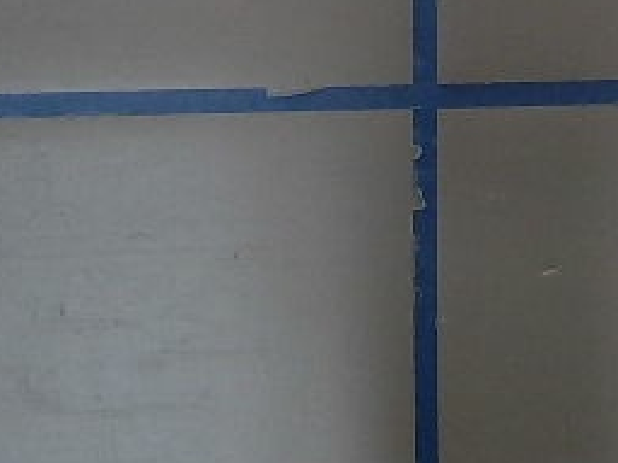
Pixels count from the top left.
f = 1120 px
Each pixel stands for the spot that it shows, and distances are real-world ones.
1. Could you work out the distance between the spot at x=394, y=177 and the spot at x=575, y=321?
About 10cm
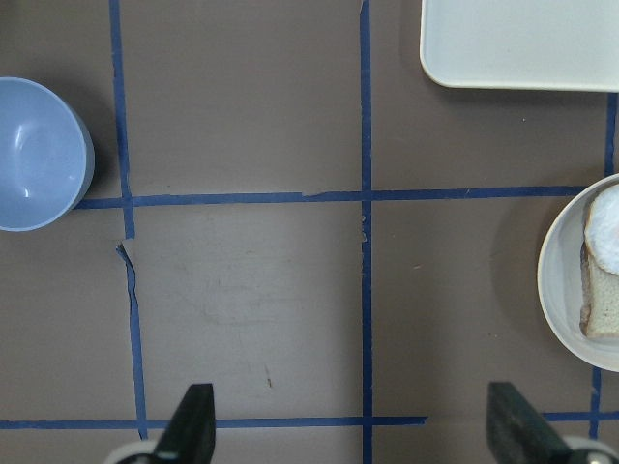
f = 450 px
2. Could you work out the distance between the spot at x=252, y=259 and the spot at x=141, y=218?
About 12cm
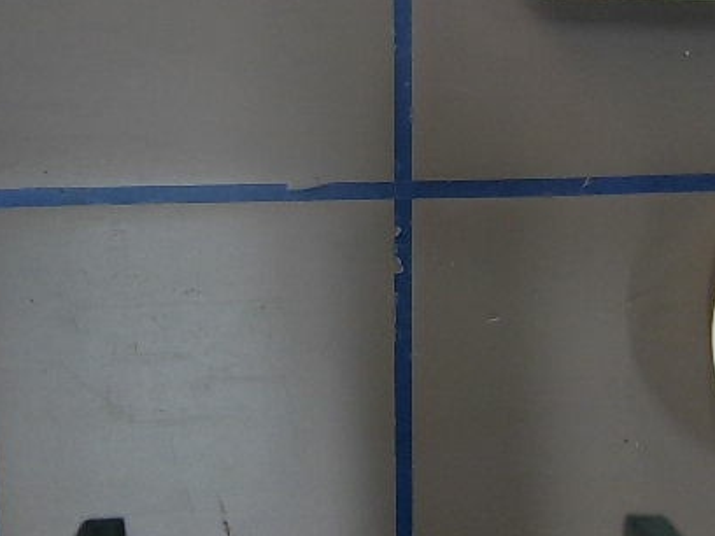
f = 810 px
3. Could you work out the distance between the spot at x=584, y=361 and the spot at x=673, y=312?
About 6cm
